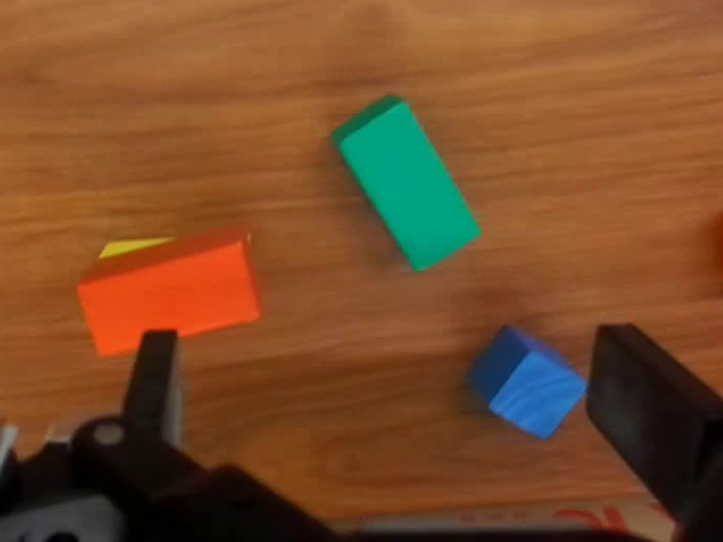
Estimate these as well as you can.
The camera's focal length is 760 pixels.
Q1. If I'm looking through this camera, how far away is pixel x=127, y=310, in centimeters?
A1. 27.4 cm

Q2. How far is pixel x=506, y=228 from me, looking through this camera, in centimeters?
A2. 32.5 cm

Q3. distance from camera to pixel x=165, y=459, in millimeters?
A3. 103 mm

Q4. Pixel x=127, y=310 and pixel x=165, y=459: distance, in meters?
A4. 0.182 m

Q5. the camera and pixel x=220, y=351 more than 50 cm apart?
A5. nope

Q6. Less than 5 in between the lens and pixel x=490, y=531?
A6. yep

